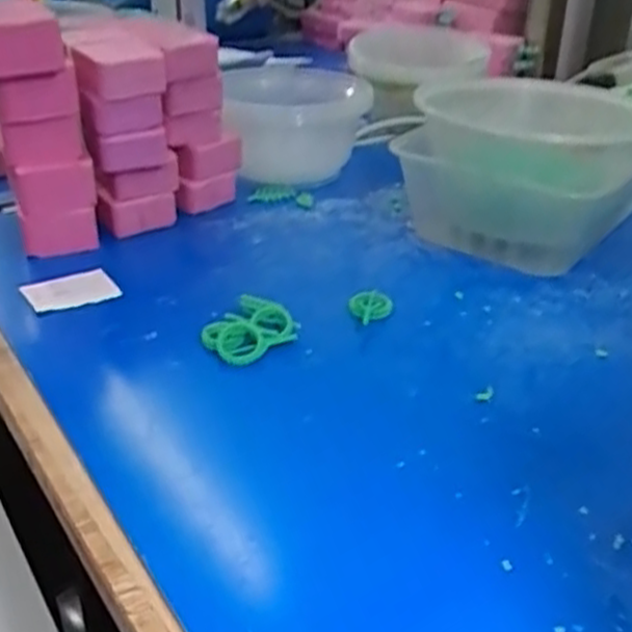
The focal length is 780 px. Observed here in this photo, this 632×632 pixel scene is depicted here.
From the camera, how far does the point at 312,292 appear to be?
18.47 inches

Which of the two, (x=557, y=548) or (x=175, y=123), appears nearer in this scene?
(x=557, y=548)

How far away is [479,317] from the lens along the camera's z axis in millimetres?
450

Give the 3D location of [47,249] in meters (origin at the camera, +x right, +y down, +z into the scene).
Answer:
(-0.175, -0.043, 0.512)

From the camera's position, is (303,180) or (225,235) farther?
(303,180)

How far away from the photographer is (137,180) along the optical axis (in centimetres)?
52.0

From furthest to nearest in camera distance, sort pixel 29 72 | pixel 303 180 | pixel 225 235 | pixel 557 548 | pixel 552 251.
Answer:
pixel 303 180, pixel 225 235, pixel 552 251, pixel 29 72, pixel 557 548

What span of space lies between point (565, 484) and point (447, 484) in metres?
0.051

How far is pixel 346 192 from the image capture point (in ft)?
2.016

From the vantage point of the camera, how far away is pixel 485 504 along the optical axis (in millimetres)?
318

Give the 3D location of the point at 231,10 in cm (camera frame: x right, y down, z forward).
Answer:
(-11.5, -41.3, 105.3)

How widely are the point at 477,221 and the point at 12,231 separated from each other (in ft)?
1.003

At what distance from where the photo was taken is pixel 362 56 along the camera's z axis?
2.552ft

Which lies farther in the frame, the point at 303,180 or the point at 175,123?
the point at 303,180

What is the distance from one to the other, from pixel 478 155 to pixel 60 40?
0.258m

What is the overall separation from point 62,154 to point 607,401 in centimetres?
34.7

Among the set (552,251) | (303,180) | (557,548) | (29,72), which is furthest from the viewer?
(303,180)

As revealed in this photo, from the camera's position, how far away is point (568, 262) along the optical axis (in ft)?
1.643

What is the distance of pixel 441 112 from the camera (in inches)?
20.50

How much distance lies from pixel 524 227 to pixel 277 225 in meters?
0.175

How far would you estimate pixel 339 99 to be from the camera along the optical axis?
607mm

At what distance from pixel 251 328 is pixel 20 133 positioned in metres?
0.189

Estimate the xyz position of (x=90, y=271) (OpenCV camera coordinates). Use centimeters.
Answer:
(-13.9, -2.7, 48.6)
